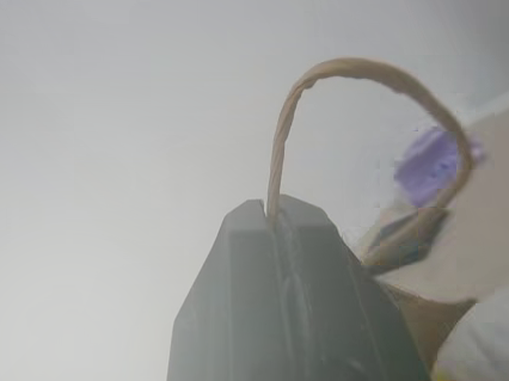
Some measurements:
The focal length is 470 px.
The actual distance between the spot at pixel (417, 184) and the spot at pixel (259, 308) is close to 65.2 centimetres.
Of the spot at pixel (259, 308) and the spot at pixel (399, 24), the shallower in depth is the spot at pixel (259, 308).
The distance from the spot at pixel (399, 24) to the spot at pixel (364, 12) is 7.2 centimetres.
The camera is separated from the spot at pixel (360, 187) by 76.7 centimetres.
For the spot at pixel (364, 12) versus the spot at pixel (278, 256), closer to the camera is the spot at pixel (278, 256).
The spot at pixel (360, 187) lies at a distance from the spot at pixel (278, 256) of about 71.2 centimetres.
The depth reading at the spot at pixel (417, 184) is 67.4 centimetres.
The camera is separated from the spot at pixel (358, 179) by 76.9 centimetres.
